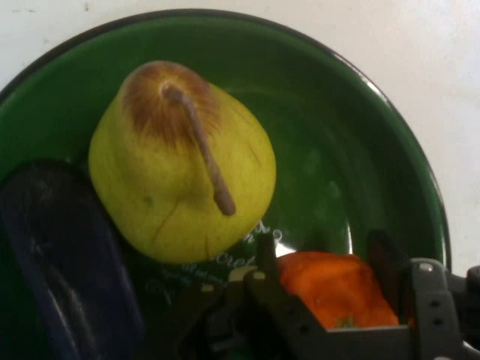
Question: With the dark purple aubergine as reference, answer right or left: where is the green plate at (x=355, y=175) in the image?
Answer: right

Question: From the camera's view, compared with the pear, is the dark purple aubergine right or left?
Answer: left

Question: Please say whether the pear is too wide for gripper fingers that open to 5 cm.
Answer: yes

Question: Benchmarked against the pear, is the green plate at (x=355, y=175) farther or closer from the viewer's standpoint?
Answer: farther

